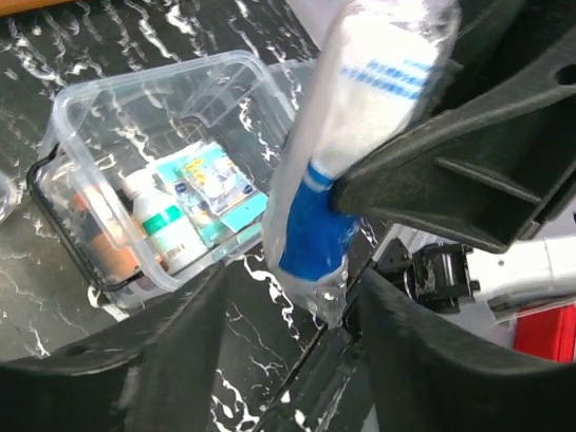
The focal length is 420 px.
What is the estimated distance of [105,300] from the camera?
14.61 inches

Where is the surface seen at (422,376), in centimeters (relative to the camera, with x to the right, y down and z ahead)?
(2.5, 3.0, 7.7)

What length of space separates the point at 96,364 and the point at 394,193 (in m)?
0.098

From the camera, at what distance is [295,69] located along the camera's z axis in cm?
64.2

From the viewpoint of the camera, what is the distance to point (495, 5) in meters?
0.147

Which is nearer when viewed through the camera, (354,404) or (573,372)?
(573,372)

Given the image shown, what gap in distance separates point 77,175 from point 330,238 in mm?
214

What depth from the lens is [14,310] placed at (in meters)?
0.327

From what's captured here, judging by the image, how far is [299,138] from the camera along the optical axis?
0.121 meters

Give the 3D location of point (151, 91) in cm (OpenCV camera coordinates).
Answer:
(-11.5, -10.5, 35.3)

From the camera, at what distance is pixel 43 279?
0.347m

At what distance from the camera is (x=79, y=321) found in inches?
13.91

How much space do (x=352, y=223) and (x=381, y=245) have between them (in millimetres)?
529

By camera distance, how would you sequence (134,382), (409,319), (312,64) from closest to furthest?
(134,382) < (409,319) < (312,64)

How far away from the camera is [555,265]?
1.478 ft

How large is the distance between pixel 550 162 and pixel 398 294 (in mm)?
81

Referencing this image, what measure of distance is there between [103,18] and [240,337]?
1.252 feet

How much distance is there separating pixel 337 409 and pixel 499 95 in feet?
1.502

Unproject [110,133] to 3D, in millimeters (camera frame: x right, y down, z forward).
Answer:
(-174, -81, 409)

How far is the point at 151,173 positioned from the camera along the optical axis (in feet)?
1.346

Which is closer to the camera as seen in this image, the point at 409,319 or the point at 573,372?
the point at 573,372

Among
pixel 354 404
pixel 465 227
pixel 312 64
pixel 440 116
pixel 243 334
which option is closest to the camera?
pixel 440 116

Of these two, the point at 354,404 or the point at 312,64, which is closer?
the point at 354,404
